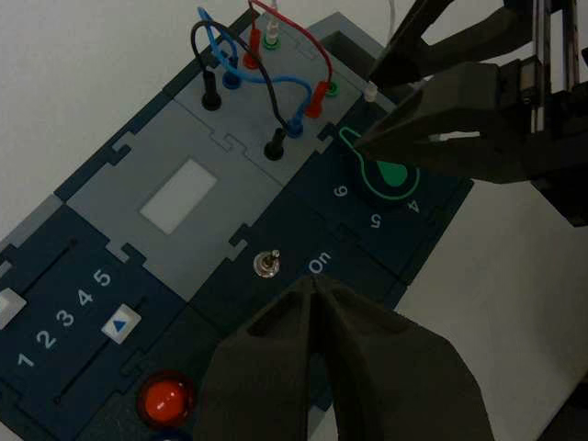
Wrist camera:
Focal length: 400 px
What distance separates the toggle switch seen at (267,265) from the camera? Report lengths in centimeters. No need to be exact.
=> around 26 centimetres
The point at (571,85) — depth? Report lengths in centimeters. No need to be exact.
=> around 12 centimetres
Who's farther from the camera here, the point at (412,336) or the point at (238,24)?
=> the point at (238,24)
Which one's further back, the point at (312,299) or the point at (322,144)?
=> the point at (322,144)
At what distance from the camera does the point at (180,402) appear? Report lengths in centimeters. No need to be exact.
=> around 22 centimetres
